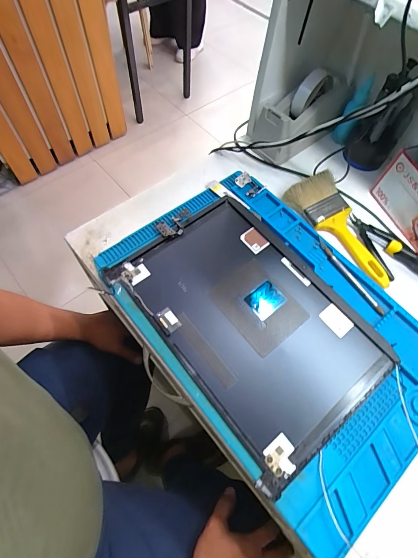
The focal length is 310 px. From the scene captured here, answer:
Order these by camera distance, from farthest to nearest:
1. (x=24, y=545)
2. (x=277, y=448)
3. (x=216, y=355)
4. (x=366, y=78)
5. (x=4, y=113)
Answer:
1. (x=4, y=113)
2. (x=366, y=78)
3. (x=216, y=355)
4. (x=277, y=448)
5. (x=24, y=545)

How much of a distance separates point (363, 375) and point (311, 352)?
7.1 centimetres

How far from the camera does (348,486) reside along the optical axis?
355 mm

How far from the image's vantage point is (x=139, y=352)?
0.673 metres

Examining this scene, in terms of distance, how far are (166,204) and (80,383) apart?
37.5cm

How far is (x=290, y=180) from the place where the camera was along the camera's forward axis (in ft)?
1.918

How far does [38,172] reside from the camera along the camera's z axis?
5.406 feet

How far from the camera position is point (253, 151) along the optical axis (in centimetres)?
59.0

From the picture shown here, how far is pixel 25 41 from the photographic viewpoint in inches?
51.24

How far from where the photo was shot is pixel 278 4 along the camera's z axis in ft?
1.337

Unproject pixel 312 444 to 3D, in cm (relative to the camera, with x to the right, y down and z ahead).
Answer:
(12.5, 19.9, 37.1)

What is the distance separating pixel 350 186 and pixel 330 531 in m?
0.536

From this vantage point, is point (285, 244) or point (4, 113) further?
point (4, 113)

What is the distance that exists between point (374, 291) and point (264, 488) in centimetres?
31.3

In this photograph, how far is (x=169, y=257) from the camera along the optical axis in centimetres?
48.4

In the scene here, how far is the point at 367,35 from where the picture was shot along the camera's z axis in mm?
502

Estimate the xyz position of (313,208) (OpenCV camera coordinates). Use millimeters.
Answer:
(177, -119, 519)

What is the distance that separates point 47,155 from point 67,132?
17.7 centimetres

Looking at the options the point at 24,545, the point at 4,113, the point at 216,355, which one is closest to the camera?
the point at 24,545

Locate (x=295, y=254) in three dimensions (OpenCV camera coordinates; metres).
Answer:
(0.137, -0.039, 0.489)

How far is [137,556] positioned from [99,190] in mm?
1656

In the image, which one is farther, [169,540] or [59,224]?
[59,224]

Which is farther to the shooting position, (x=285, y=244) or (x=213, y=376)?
(x=285, y=244)
